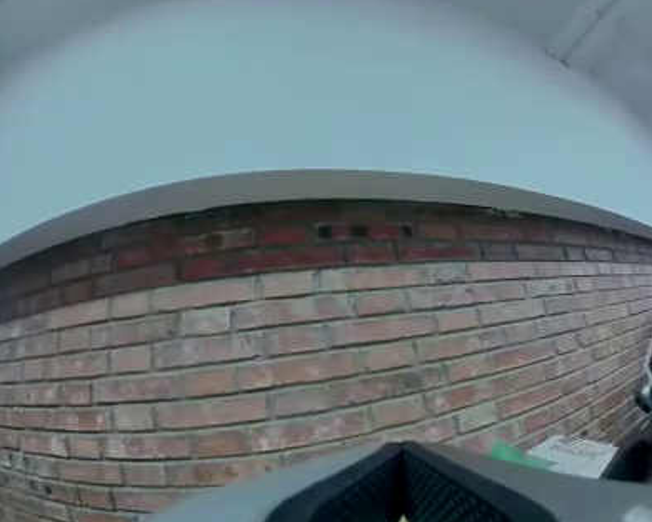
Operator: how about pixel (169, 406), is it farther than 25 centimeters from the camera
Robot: Yes.
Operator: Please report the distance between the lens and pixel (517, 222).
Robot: 63.3 centimeters.
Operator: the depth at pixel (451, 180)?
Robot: 50.8 centimeters.
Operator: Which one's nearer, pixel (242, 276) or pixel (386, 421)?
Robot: Pixel (386, 421).
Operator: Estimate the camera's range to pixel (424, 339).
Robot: 48.3 centimeters.
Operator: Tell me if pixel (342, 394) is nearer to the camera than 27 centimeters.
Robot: No.
